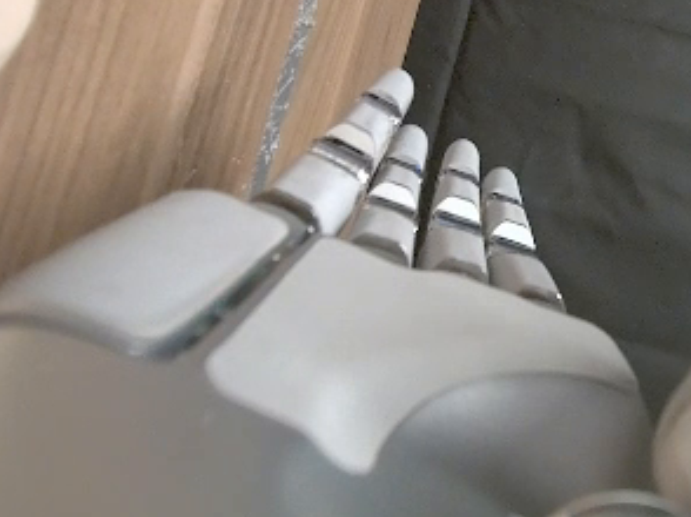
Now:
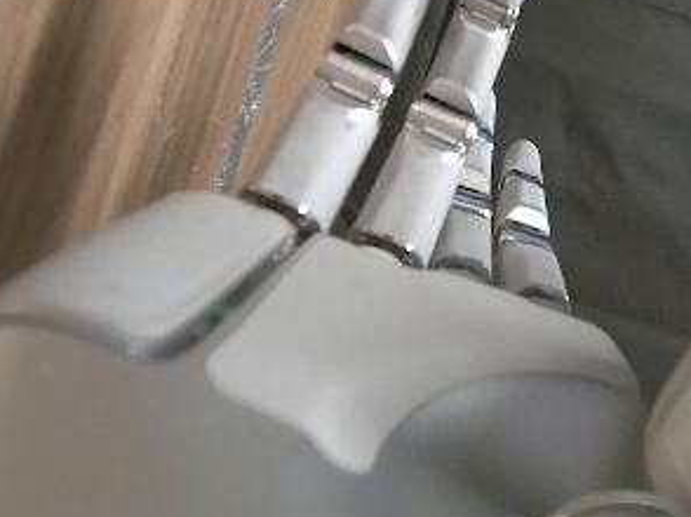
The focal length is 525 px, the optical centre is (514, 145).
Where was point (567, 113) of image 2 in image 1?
[585, 140]
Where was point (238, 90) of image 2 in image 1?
[258, 130]
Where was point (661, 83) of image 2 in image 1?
[678, 105]
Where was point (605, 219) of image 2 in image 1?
[628, 246]
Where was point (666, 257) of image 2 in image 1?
out of view
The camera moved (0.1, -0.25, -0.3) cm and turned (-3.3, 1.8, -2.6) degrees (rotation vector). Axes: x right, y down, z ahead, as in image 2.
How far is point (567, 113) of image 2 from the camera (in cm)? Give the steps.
In image 1: (585, 140)
Lens distortion: small
With the camera's turn undone = (585, 140) rotated by (3.3, -1.8, 2.6) degrees = (569, 113)
Parallax in x = 569 − 567 = 2 px, too small to triangulate
Estimated depth ≈ 52.9 cm
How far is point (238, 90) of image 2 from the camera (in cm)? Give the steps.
In image 1: (258, 130)
Lens distortion: small
With the camera's turn undone = (258, 130) rotated by (3.3, -1.8, 2.6) degrees = (238, 87)
Parallax in y = 87 − 90 = -3 px, too small to triangulate
Estimated depth ≈ 24.6 cm
